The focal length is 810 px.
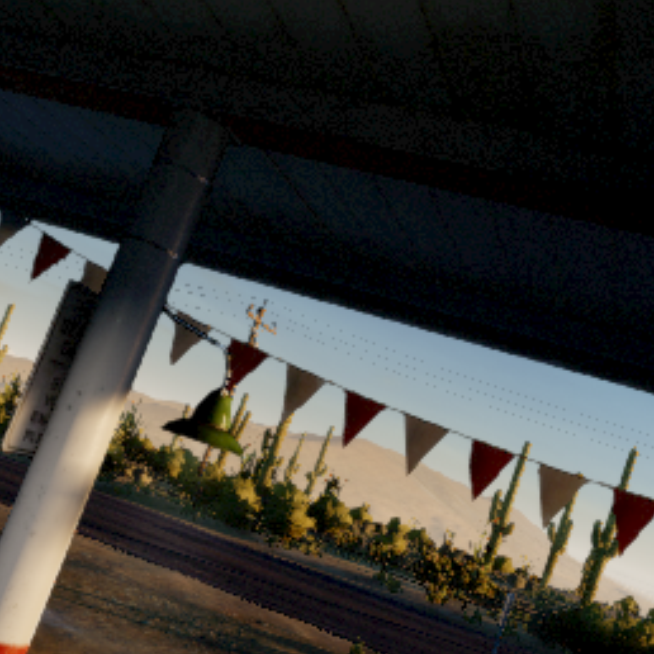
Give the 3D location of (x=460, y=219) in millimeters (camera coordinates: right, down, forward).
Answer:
(761, -571, 4546)

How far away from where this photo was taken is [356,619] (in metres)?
15.8

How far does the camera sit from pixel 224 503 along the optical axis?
1106 inches

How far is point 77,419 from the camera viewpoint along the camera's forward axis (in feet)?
12.1

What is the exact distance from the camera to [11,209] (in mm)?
7321

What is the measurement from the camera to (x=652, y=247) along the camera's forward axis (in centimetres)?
390

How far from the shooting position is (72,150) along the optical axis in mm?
6194

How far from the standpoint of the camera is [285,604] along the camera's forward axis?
49.2ft

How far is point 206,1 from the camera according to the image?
11.4ft

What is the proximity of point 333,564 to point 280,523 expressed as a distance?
7.91 feet

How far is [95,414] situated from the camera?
12.2ft

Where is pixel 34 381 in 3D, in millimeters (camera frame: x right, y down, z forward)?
(-1256, 268, 3732)

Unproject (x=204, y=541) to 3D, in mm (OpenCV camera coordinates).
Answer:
(-3159, 5778, 21460)
